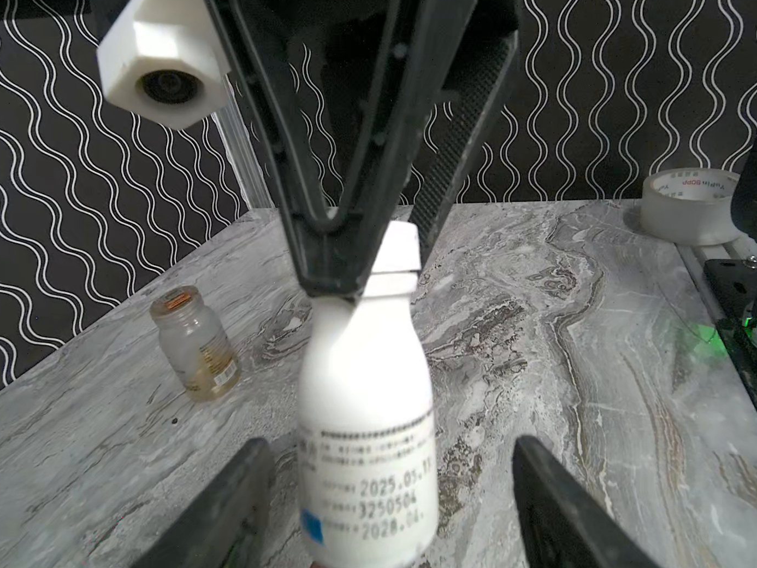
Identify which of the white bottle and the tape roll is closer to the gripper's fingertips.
The white bottle.
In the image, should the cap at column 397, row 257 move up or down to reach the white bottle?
Down.
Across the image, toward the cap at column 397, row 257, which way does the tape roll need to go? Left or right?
Left.
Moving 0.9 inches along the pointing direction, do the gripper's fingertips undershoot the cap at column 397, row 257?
No.
